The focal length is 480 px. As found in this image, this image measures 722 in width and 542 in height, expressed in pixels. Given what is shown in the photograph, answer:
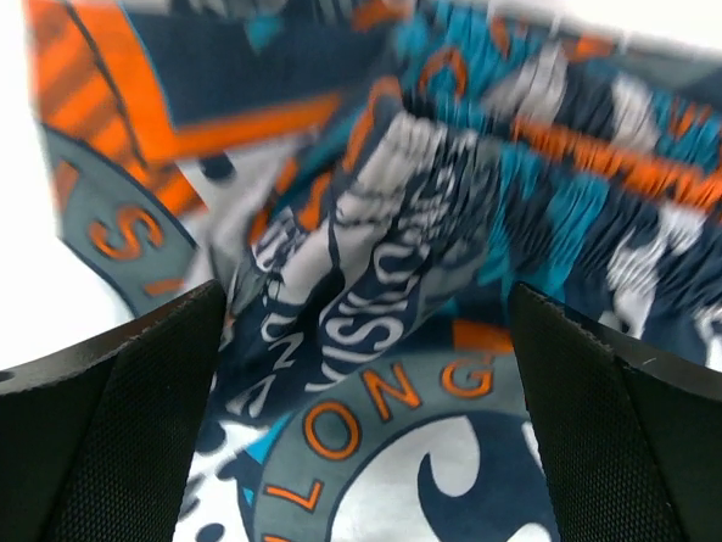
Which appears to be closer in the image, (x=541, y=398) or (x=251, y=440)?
(x=541, y=398)

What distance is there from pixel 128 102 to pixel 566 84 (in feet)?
0.50

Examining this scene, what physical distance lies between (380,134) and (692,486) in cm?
11.2

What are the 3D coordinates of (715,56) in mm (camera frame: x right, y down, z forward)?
(121, -73, 154)

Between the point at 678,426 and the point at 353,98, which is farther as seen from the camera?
the point at 353,98

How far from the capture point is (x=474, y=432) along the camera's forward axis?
180mm

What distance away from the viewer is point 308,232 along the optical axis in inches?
5.93

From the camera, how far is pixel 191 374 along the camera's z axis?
12.5 cm

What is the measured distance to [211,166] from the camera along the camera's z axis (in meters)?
0.17

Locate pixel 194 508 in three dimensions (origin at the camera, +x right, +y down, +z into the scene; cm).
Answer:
(-6.7, 9.6, 18.7)

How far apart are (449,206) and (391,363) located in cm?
6.3

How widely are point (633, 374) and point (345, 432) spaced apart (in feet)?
0.41

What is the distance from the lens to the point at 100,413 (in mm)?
84

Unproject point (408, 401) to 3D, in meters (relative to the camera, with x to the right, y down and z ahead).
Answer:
(0.019, 0.050, 0.180)

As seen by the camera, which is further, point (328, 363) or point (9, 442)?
point (328, 363)

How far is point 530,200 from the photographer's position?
0.15m

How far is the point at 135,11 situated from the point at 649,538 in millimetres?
198

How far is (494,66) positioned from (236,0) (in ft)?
0.29

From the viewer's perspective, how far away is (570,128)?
15.5 cm

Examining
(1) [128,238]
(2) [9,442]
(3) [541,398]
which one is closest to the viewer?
(2) [9,442]

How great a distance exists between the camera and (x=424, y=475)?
0.19 metres

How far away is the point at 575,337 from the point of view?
10.8 centimetres

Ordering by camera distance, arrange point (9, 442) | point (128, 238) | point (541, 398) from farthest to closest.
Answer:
point (128, 238) > point (541, 398) > point (9, 442)
